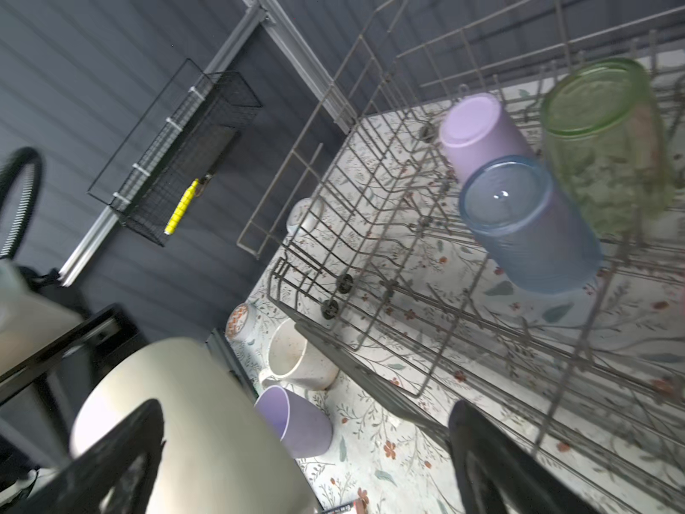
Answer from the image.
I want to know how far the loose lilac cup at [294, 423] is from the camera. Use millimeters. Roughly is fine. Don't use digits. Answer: three hundred seventy millimetres
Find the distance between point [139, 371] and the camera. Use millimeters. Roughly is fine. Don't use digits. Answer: one hundred thirty-two millimetres
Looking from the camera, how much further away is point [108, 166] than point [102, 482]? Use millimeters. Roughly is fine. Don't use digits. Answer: five hundred eight millimetres
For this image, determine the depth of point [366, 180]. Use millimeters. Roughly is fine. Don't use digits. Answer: six hundred ninety-eight millimetres
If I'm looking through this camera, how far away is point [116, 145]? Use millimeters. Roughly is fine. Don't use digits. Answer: five hundred seventy-two millimetres
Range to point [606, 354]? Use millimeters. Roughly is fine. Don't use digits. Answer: three hundred twelve millimetres
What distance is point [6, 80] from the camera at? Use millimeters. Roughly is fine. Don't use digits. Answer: four hundred forty-nine millimetres
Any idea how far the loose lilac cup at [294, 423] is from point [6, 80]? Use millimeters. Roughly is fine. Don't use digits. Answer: seven hundred fifty-eight millimetres
